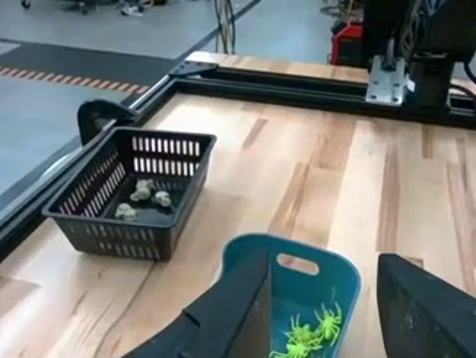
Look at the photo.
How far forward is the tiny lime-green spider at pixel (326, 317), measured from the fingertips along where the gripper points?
~200 millimeters
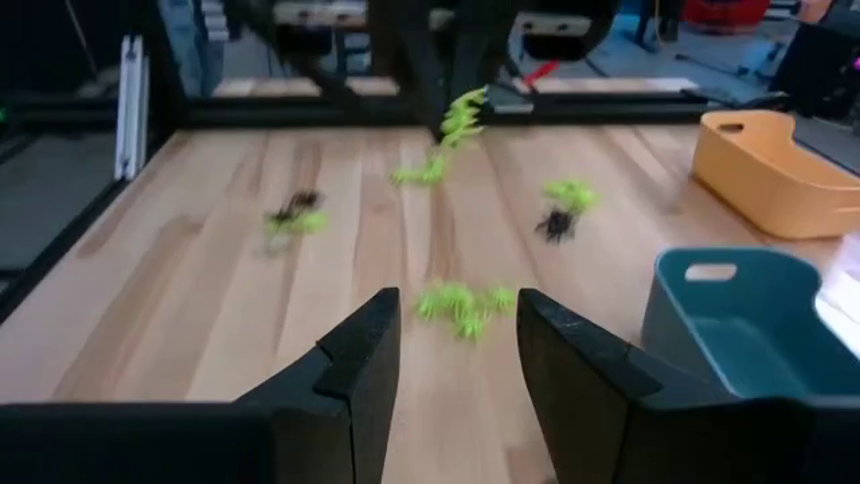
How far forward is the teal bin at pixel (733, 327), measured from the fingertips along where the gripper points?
~157 millimeters
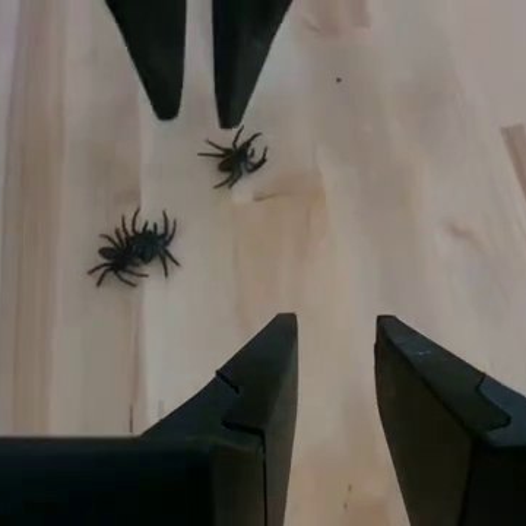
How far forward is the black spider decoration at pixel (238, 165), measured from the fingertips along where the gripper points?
~141 millimeters
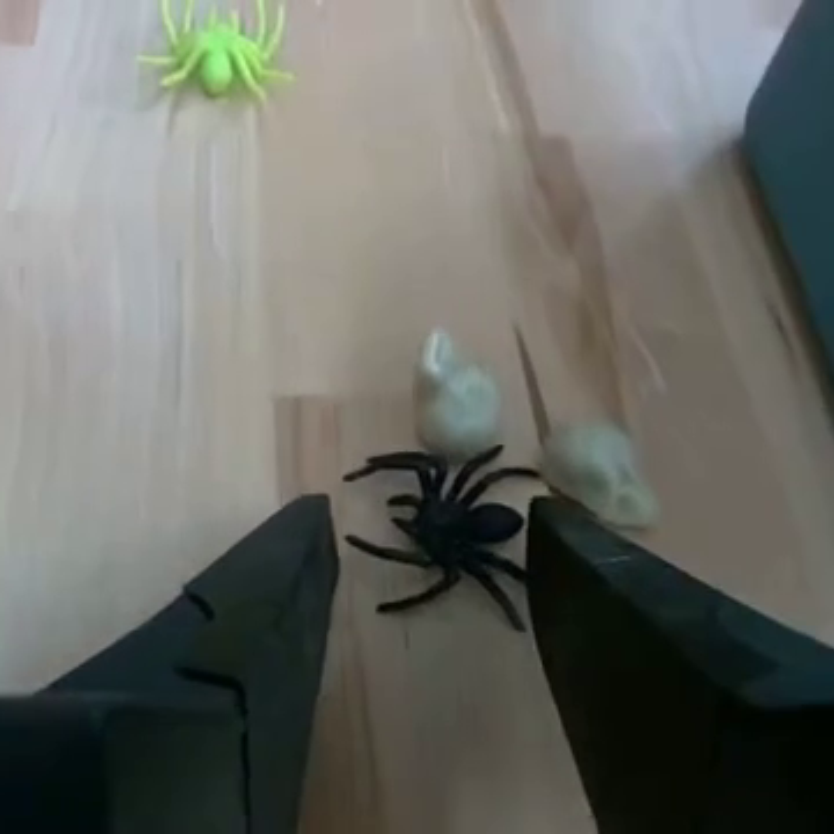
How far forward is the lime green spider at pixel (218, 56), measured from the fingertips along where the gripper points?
~56 millimeters
